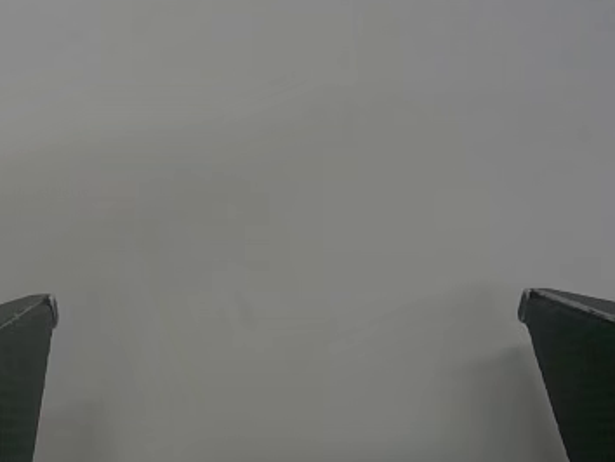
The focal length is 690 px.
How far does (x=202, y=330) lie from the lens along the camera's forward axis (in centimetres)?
11.6

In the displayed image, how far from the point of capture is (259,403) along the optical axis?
11.1 centimetres

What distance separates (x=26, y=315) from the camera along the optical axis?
0.085m

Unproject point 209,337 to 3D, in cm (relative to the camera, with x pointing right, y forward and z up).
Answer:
(-1.7, 11.5, -1.8)

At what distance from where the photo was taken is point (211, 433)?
0.351ft

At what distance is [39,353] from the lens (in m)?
0.090

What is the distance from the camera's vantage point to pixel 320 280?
122 mm

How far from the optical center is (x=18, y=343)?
80 mm

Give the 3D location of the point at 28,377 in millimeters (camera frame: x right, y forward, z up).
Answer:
(-36, 84, -19)

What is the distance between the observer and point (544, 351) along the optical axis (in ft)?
0.330

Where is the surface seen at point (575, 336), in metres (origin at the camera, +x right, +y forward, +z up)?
(0.034, 0.093, -0.014)

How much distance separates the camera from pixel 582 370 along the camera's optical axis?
91mm
